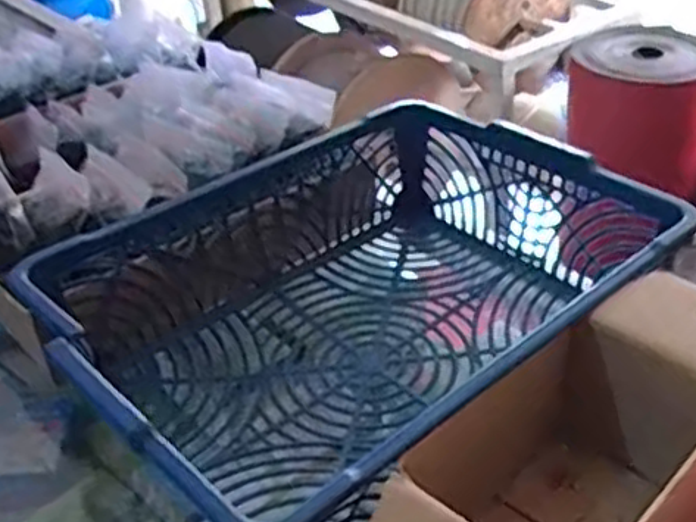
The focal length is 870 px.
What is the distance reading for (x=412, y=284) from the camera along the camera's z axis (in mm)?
556

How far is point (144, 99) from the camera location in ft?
2.14

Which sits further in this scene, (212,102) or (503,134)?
(212,102)

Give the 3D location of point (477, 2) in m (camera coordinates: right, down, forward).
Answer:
(0.236, -0.472, 1.549)

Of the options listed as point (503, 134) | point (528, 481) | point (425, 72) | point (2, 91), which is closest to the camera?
point (528, 481)

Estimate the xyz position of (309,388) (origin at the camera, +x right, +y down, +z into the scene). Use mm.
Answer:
(-20, 69, 481)

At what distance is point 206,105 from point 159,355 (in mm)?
200

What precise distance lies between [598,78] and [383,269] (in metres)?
0.98

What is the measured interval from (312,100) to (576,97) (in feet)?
3.05

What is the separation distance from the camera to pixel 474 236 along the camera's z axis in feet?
1.93

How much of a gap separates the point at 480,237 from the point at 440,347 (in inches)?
4.39

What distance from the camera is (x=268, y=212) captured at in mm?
544

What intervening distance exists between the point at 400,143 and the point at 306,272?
0.376 feet

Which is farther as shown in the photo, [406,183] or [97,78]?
[97,78]

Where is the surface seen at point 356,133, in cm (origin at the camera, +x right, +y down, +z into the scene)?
(0.6, -8.5, 57.4)

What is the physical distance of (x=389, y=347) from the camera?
0.51m

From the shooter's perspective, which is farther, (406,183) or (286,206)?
(406,183)

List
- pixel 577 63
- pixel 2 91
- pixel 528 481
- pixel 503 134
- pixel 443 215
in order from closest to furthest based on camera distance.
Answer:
pixel 528 481, pixel 503 134, pixel 443 215, pixel 2 91, pixel 577 63

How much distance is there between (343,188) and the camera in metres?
0.58

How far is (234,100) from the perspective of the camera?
633mm

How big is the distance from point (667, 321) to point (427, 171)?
0.25 meters

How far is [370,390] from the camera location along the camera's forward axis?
48.0 centimetres

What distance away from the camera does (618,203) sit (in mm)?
484
